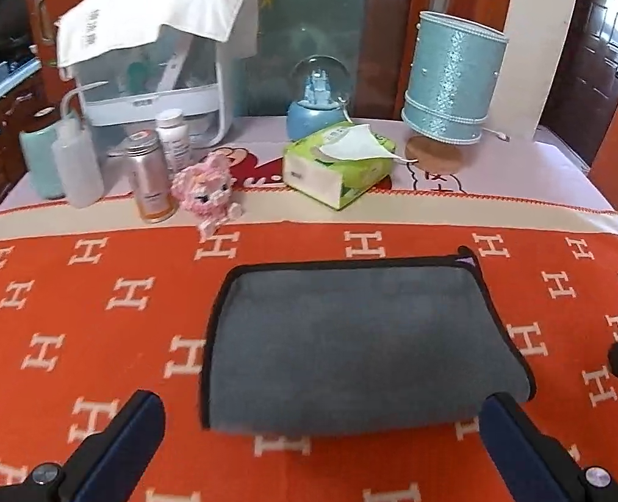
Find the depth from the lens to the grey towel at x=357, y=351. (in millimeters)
About 327 mm.
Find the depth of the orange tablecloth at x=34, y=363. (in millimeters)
About 306 mm.
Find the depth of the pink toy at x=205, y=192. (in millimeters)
About 416 mm.
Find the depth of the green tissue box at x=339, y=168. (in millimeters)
About 454 mm.
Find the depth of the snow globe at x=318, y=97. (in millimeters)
About 568 mm.
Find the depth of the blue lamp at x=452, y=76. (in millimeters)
About 463 mm.
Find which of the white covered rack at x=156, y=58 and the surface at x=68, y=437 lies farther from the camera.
The white covered rack at x=156, y=58.
